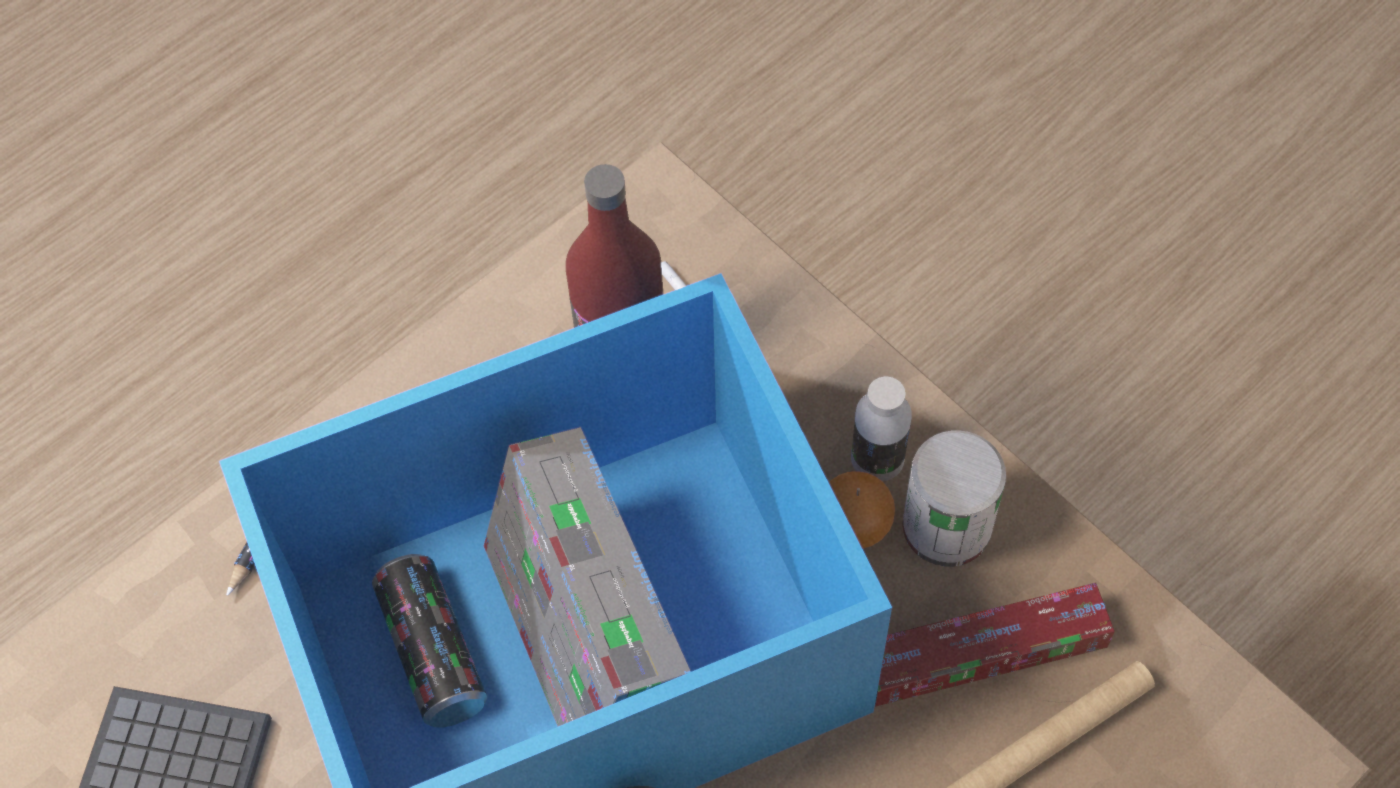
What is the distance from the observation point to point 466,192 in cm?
294.4

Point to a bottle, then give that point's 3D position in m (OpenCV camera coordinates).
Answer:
[881, 429], at (0.146, 0.029, 1.597)

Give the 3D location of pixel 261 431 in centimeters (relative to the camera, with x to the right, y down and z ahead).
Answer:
(-61.1, 5.2, 275.9)

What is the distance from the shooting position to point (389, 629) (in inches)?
62.24

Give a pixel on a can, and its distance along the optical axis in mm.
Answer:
[429,641], 1553 mm

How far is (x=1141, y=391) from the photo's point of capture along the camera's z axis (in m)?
2.76

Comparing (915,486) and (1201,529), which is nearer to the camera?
(915,486)

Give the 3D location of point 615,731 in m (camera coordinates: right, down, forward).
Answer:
(-0.058, 0.233, 1.365)

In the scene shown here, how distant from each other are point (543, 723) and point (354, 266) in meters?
1.44

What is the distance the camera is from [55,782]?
1.56 metres

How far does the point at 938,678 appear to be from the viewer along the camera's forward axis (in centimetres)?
155.8

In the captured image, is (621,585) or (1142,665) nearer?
(621,585)

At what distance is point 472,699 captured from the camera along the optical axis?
5.057 feet

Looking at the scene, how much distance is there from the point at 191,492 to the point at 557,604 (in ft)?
4.48

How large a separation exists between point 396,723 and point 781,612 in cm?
32.2

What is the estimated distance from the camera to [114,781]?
154.8 centimetres

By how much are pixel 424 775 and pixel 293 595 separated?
0.595 feet

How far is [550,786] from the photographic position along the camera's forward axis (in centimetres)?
140.6

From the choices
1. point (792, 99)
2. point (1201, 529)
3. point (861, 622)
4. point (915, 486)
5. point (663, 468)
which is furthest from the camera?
point (792, 99)
